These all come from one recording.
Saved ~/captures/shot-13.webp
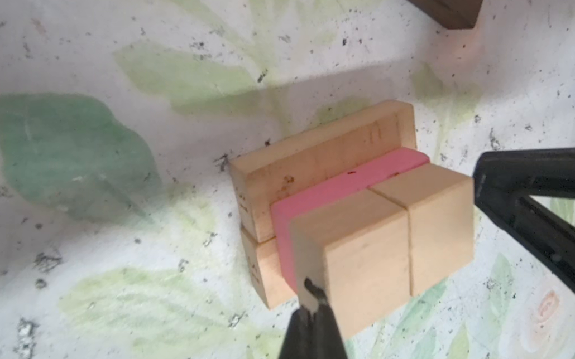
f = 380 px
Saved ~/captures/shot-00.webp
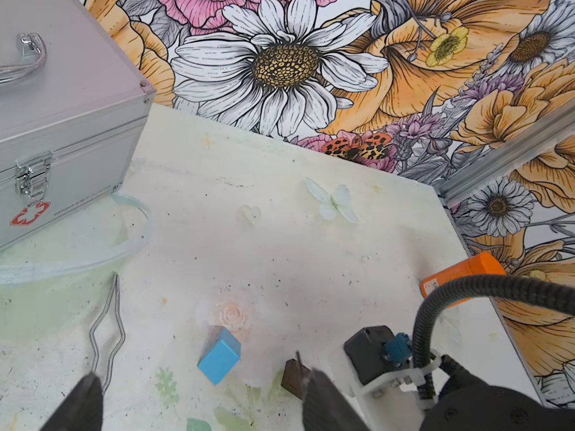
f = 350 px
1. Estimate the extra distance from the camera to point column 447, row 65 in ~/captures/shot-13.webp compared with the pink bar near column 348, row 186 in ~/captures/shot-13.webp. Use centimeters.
4.2 centimeters.
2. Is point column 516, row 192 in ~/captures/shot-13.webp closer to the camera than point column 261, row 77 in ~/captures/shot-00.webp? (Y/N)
Y.
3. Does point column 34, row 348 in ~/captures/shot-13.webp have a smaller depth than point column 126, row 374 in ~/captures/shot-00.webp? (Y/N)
Y.
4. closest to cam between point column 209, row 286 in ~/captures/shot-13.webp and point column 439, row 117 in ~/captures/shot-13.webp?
Point column 209, row 286 in ~/captures/shot-13.webp.
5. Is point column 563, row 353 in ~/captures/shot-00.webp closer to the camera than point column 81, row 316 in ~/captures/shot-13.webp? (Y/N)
N.
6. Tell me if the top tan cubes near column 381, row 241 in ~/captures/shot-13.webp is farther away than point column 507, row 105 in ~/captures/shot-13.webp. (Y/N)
N.
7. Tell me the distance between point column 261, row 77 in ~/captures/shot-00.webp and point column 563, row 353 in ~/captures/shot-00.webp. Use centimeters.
72.0 centimeters.
